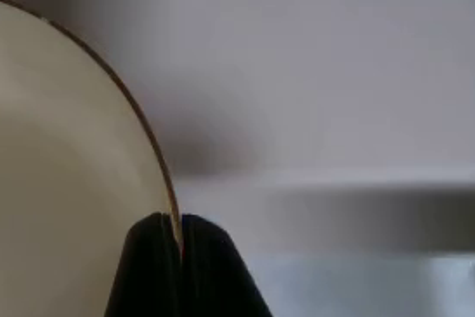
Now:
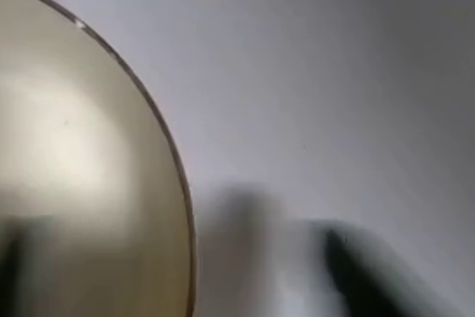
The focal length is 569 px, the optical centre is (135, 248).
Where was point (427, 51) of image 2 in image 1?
out of view
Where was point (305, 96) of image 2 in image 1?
out of view
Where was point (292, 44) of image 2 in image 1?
out of view
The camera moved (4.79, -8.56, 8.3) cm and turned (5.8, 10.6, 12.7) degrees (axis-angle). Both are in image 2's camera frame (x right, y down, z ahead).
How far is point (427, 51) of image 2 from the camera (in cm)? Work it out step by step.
In image 1: out of view, so can't triangulate
Depth ≈ 15.9 cm
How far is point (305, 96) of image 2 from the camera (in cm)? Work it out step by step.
In image 1: out of view, so can't triangulate
Depth ≈ 15.9 cm
